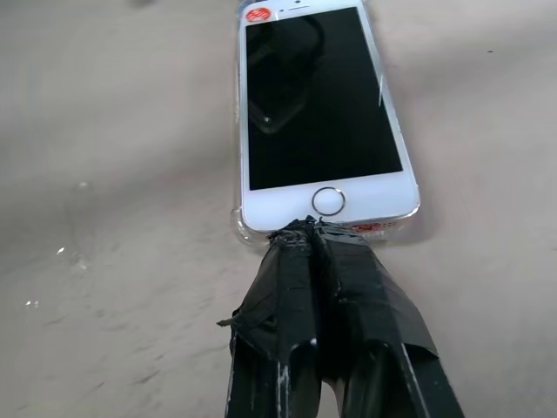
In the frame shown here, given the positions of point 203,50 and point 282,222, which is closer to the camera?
point 282,222

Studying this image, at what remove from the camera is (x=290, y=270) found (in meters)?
0.069

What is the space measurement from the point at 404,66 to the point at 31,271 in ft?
0.562

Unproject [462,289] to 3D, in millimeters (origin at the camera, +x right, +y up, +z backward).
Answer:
(60, -26, -107)

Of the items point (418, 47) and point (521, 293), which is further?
point (418, 47)

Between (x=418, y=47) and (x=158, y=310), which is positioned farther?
(x=418, y=47)

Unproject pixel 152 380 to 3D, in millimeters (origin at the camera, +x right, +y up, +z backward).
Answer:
(-38, -53, -106)

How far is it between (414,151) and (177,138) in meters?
0.096

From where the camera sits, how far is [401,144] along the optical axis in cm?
12.4

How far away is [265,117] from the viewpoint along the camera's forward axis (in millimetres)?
137

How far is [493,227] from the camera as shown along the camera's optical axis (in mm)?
115

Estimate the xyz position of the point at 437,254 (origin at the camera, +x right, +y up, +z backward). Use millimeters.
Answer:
(54, -15, -113)

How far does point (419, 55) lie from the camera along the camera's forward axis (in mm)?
148

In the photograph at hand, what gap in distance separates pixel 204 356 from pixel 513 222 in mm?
111

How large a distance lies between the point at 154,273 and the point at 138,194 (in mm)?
34

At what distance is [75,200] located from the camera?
140mm

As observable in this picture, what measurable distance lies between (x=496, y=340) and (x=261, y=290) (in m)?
0.079

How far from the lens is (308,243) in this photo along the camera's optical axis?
0.274ft

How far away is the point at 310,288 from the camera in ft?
0.215

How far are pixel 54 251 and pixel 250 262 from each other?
0.254 ft

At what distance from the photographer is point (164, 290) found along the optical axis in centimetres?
11.9
